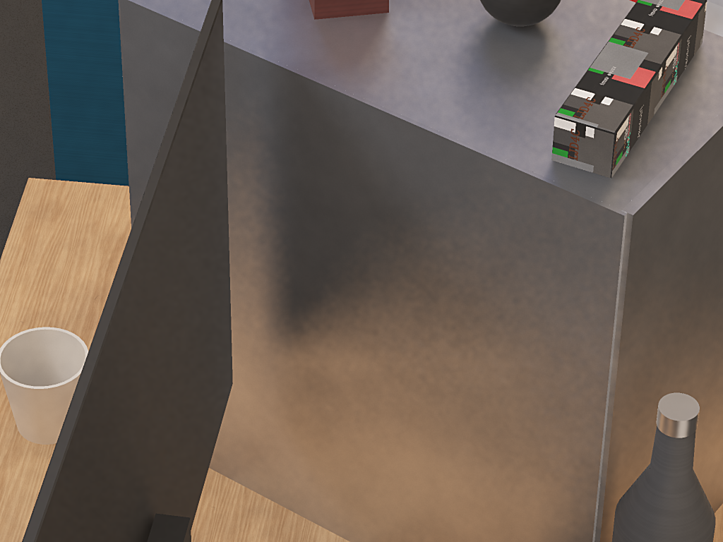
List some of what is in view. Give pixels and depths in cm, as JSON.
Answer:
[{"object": "box", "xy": [627, 84], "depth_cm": 188.0}]

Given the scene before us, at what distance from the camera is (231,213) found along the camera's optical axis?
209.1 cm

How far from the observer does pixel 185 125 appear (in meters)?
1.83

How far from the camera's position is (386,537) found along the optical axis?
2.20 metres

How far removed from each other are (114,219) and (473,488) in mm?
607

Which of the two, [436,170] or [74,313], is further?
[74,313]

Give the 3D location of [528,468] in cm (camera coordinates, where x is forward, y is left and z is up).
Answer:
(204.3, -12.9, -15.2)

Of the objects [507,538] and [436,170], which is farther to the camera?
[507,538]

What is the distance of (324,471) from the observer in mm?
2202

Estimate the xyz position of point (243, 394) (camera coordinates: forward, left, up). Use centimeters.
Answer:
(221.1, 9.8, -10.3)

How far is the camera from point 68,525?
158.9 cm

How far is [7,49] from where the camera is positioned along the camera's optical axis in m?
4.32

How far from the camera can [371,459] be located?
7.074 feet

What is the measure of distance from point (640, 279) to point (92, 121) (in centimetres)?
191.9

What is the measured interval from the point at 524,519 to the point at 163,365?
37.8cm

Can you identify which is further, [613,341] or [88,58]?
[88,58]

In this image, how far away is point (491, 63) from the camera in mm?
1969

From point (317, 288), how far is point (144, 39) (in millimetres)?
237
